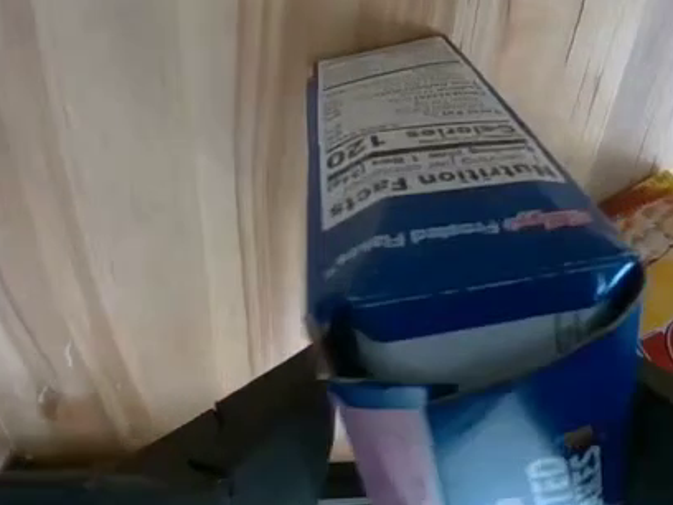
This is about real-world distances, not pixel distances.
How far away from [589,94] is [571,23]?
24mm

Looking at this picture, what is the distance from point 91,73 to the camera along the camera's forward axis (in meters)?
0.160

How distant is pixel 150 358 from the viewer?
0.724ft

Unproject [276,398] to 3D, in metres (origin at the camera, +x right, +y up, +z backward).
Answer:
(-0.008, -0.021, -0.078)

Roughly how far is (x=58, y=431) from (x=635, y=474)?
0.235m

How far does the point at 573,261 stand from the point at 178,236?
0.152m

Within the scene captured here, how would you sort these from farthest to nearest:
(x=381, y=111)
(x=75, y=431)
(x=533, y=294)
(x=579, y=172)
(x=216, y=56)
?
(x=75, y=431) → (x=579, y=172) → (x=216, y=56) → (x=381, y=111) → (x=533, y=294)

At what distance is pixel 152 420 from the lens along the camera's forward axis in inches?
9.46

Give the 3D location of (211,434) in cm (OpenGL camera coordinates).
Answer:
(-1.5, -2.2, -6.8)

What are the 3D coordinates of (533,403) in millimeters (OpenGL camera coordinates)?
(25, -19, -65)

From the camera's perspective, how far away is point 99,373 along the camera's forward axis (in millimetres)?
224

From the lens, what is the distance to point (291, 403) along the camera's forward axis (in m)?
0.076

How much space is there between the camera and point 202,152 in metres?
0.173

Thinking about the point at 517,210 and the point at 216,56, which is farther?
the point at 216,56

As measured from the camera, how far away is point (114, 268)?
19.6cm

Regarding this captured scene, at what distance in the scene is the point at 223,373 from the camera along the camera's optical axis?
0.742ft

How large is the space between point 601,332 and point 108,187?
159mm

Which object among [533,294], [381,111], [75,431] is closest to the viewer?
[533,294]

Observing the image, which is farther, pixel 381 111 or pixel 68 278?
pixel 68 278

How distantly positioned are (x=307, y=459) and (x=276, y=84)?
11.4cm

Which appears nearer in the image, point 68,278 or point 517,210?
point 517,210

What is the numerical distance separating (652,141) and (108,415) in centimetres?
23.9

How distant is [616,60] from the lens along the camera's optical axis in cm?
15.7
